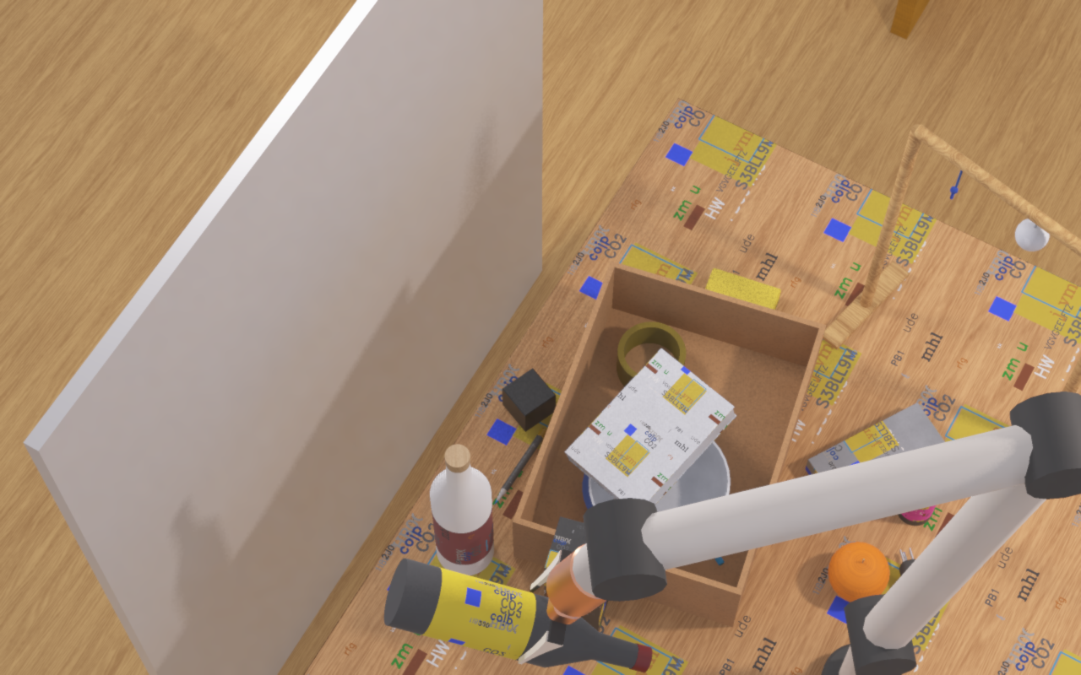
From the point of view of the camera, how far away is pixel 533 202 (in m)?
3.468

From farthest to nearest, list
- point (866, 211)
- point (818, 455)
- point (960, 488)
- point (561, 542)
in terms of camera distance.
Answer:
point (866, 211) → point (818, 455) → point (561, 542) → point (960, 488)

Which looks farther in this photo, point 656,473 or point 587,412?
point 587,412

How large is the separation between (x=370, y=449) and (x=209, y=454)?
2.174 ft

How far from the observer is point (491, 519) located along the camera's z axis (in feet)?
8.447

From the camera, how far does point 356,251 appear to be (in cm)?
278.0

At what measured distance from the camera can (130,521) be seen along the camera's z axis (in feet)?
8.165

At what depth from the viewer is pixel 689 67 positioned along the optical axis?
3943 mm

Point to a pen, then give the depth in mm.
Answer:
[522,463], 2729 mm

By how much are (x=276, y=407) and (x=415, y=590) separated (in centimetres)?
64.8

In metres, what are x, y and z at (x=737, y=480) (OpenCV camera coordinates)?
(0.264, 0.191, 2.725)

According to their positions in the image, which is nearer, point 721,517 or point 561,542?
point 721,517

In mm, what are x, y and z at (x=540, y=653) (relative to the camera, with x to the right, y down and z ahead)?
(0, 339, 2183)

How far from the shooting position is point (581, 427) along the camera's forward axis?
2.761m

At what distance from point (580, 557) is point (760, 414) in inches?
30.54

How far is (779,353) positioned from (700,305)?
13.7cm

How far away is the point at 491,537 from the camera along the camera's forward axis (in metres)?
2.616

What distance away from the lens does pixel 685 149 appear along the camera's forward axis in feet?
9.740
